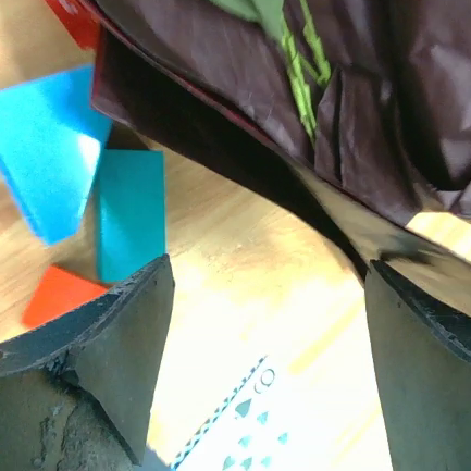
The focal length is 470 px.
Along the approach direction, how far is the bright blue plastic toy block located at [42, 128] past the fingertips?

Moving straight along its axis, the tool tip reaches the level of the bright blue plastic toy block located at [42, 128] after 30 mm.

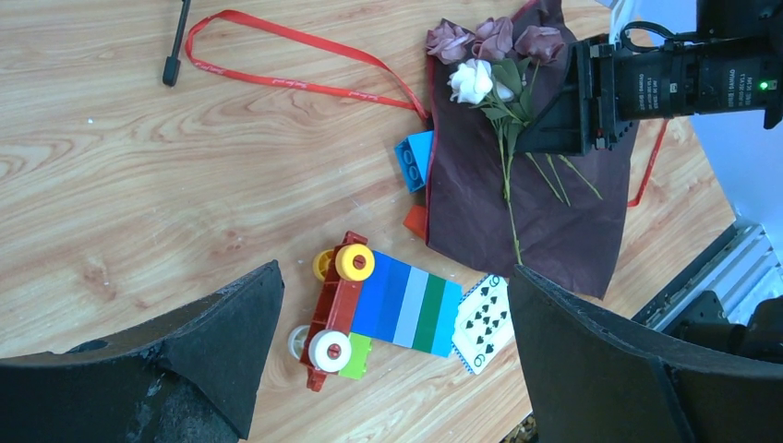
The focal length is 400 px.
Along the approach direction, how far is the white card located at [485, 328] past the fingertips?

Moving straight along its axis, the tool tip reaches the level of the white card located at [485, 328] after 88 mm.

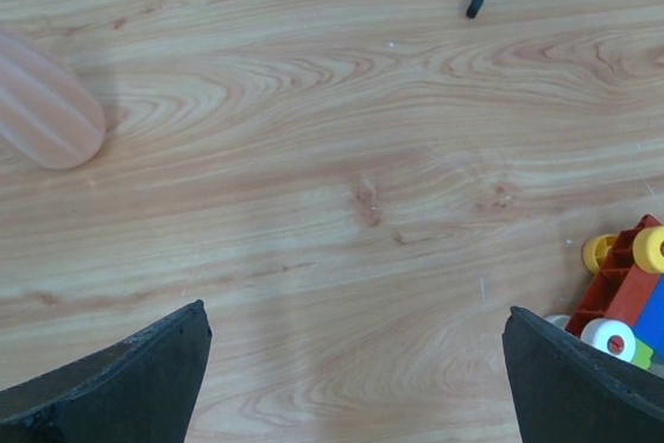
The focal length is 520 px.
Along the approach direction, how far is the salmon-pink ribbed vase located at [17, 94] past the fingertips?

Moving straight along its axis, the tool tip reaches the level of the salmon-pink ribbed vase located at [17, 94] after 135 mm.

